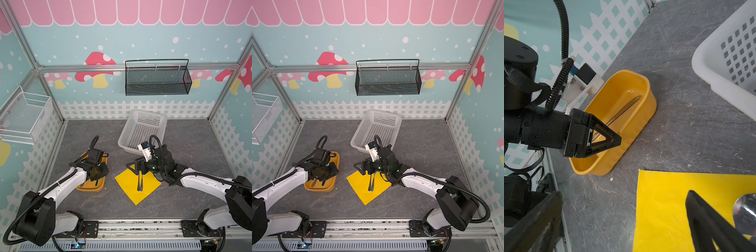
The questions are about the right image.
**Question:** Could you work out how far sideways the hand needs to shift to line up with the spoon @ (754, 212), in cm?
**Answer:** Should be 15.0 cm right.

**Question:** the move, not forward, that aims the claw at the white basket @ (752, 87), in cm?
**Answer:** Roughly 20.7 cm right and 3.1 cm up.

**Question:** In gripper-forward terms, how far away is the spoon @ (754, 212) from the tips, in cm?
**Answer:** The spoon @ (754, 212): 3.5 cm.

**Question:** How far in front of the tool tip does the white basket @ (752, 87) sit along the tool axis, ignoring sideways offset, in cm?
**Answer:** Still 15.8 cm.

